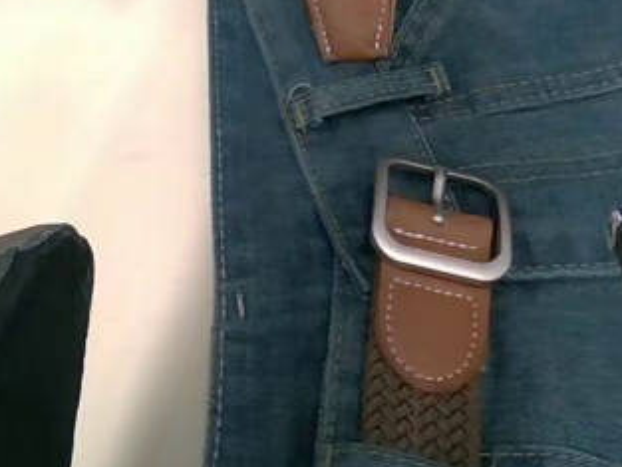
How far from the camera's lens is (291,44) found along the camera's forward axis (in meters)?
0.24

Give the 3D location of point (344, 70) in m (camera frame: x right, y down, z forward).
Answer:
(0.010, -0.050, 0.239)

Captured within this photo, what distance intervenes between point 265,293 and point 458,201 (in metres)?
0.06

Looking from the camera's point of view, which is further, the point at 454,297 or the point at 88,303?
the point at 454,297

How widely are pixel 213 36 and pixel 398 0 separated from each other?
61 millimetres

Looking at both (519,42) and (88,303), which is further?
(519,42)

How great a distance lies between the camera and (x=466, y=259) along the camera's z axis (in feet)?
0.64

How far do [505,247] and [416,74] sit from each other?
6.8cm

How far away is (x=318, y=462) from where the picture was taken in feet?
0.58

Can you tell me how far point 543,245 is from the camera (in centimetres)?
21.5

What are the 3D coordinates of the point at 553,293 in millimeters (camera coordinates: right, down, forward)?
(63, 15, 206)

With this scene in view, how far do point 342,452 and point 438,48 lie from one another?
13.3 cm

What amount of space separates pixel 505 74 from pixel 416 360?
0.11 metres

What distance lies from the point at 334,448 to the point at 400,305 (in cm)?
3.6

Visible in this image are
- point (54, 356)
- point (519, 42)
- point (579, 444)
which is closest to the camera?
point (54, 356)

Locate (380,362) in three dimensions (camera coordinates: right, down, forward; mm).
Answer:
(16, 30, 185)

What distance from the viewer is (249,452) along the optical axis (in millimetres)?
190

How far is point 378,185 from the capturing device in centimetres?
20.8

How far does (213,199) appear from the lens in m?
0.23

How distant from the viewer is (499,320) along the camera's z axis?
20.4 centimetres

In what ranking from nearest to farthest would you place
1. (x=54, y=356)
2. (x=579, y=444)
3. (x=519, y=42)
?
1. (x=54, y=356)
2. (x=579, y=444)
3. (x=519, y=42)

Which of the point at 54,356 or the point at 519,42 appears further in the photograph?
the point at 519,42

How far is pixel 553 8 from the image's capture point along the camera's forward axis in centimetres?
25.6
